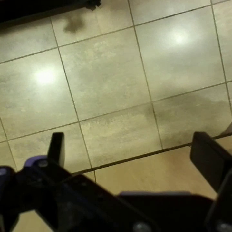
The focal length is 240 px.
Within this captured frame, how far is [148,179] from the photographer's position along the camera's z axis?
0.846 meters

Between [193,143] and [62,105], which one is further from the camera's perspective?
[62,105]

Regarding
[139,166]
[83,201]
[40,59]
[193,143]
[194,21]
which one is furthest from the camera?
[194,21]

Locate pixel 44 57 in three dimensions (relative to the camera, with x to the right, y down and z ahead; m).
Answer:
(-0.323, -0.267, 1.039)

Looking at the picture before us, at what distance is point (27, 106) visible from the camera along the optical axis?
3.468ft

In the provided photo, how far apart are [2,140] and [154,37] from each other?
0.847 m

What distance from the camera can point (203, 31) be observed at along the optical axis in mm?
1127

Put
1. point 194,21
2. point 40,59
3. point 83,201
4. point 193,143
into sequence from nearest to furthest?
point 83,201
point 193,143
point 40,59
point 194,21

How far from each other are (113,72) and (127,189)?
0.535 metres

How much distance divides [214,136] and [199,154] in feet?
3.699

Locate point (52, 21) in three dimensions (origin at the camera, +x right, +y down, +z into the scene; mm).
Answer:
(-284, -420, 1023)

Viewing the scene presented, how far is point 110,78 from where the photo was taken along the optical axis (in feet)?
3.591

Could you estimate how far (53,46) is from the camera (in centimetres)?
103.8

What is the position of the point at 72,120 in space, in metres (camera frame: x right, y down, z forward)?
(-0.208, 0.022, 1.096)

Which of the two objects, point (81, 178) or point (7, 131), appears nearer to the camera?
point (81, 178)

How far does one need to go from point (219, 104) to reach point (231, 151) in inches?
12.45

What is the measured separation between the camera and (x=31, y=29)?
101.5cm

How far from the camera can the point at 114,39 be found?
107.3 cm

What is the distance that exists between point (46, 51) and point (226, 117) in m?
0.897

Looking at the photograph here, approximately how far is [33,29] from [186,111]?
2.630ft

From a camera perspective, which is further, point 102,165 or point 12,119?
point 102,165

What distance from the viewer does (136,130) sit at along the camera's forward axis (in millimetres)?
1147

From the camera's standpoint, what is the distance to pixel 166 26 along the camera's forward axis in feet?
3.609
